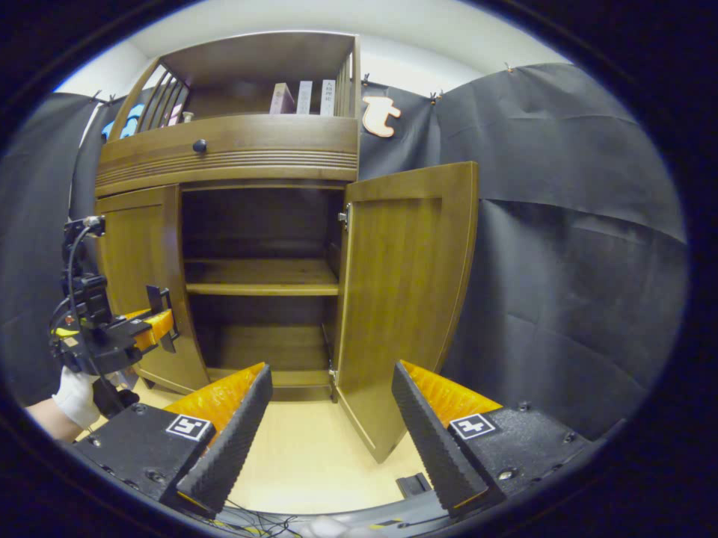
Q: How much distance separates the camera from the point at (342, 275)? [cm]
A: Its depth is about 44.7 cm.
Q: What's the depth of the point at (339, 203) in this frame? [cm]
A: It's roughly 46.9 cm from the lens.
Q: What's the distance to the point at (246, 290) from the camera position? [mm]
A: Roughly 419 mm.
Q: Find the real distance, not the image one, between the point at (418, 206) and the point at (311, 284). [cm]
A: Somewhere around 31.9 cm.
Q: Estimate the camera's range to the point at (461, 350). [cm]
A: 94.0 cm, roughly.
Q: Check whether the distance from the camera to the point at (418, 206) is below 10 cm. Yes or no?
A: no
